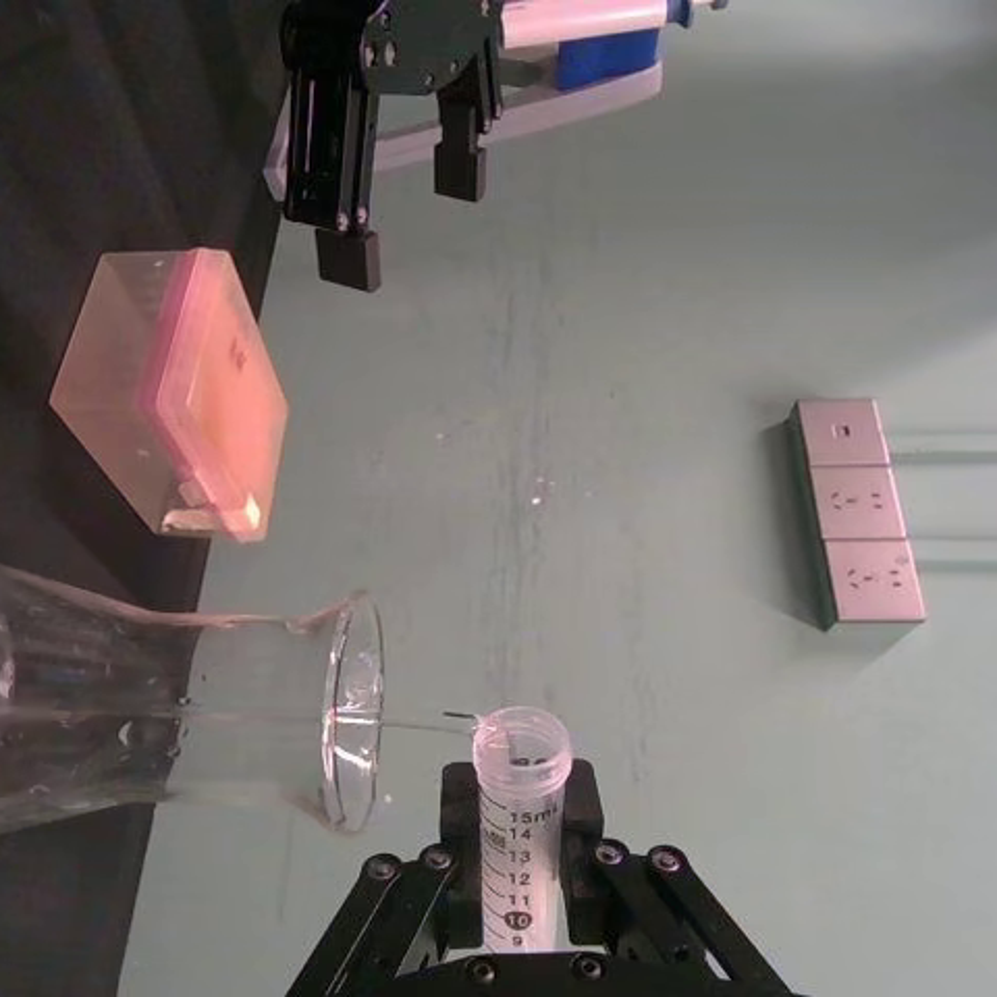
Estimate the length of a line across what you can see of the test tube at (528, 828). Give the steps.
True size: about 1.4 cm
Endpoints: (480, 828), (561, 828)
Size in the image = 561 - 480 = 81 px
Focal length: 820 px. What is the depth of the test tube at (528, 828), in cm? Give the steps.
Depth = focal length * true size / size in the image = 820 * 1.4 / 81 = 14.2 cm
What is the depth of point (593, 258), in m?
1.02
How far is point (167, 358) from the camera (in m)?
0.31
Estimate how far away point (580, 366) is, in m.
0.94
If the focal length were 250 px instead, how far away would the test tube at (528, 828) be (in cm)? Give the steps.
Depth = focal length * true size / size in the image = 250 * 1.4 / 81 = 4.3 cm
